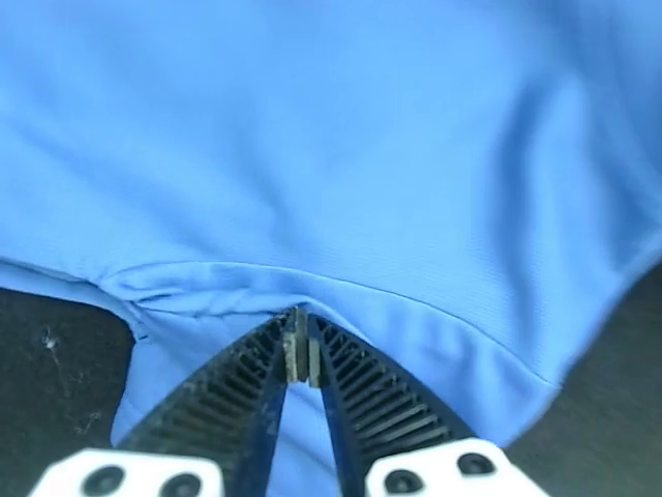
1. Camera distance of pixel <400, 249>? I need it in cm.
About 14.3 cm from the camera.
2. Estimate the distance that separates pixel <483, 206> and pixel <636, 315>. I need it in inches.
It's about 2.7 in.
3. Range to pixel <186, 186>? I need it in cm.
Estimated at 14.1 cm.
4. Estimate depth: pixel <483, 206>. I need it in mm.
It's 141 mm away.
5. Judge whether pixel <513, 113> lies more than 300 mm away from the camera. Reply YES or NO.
NO.
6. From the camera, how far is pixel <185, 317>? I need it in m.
Pixel <185, 317> sits about 0.145 m away.
